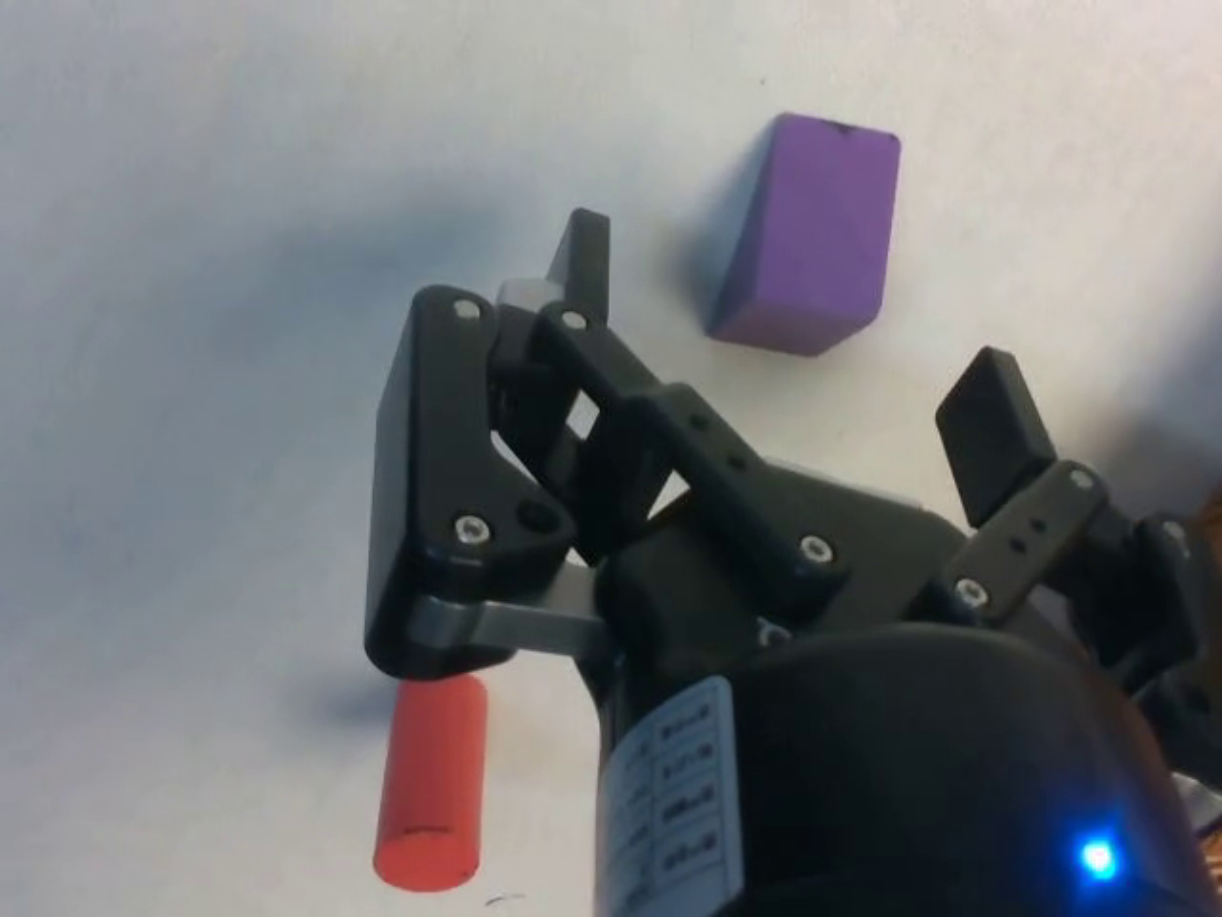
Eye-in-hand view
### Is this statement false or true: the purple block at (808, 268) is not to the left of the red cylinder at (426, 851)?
true

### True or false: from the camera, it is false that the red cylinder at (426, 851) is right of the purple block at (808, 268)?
true

